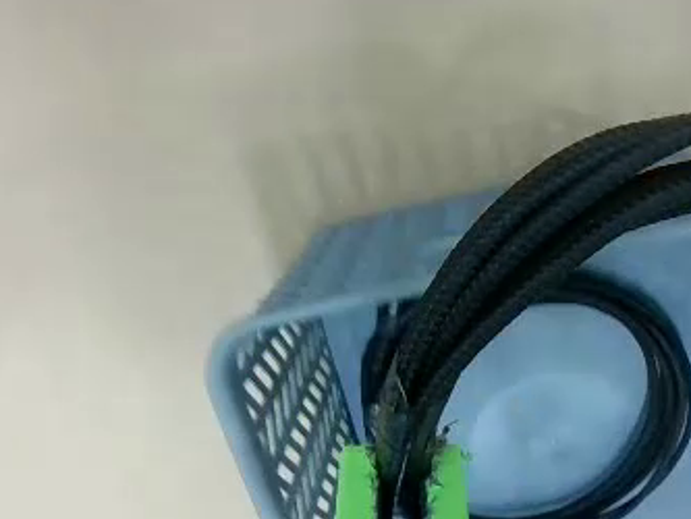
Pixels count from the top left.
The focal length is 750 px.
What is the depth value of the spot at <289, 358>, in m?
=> About 0.307 meters.
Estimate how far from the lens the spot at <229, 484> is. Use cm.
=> About 41.0 centimeters.
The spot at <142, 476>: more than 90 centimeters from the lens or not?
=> No.
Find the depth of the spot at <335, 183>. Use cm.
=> About 34.3 centimeters.
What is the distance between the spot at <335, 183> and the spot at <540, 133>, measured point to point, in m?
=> About 0.096 meters.
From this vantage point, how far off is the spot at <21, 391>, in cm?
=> About 40.4 centimeters.
